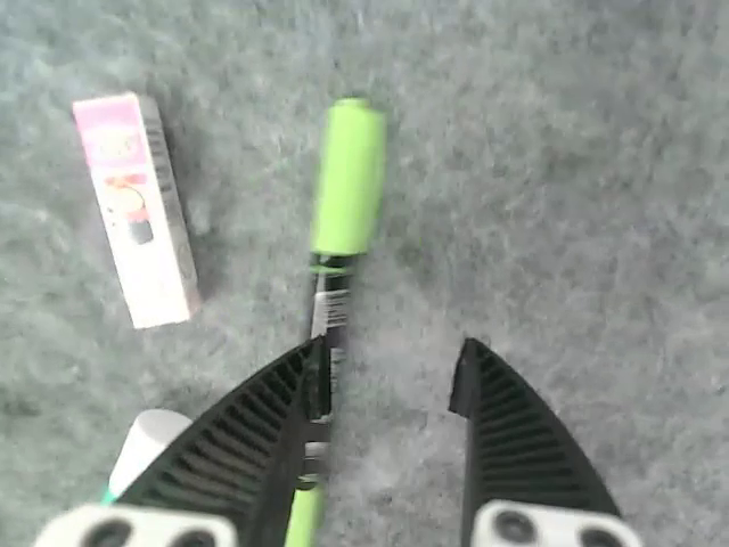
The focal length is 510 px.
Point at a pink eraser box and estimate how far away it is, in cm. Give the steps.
Position in the image: (120, 128)
Edges: (112, 97), (171, 322)
Size in pixels = sqrt((171 - 112)^2 + (322 - 97)^2) = 233 px
True size: about 6.3 cm
Distance from the camera = focal length * true size / size in pixels = 510 * 6.3 / 233 = 13.8 cm
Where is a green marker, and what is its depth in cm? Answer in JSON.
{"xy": [353, 158], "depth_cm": 14.6}
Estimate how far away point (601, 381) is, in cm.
17.0
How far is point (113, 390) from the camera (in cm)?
16.3
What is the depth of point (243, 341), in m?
0.162
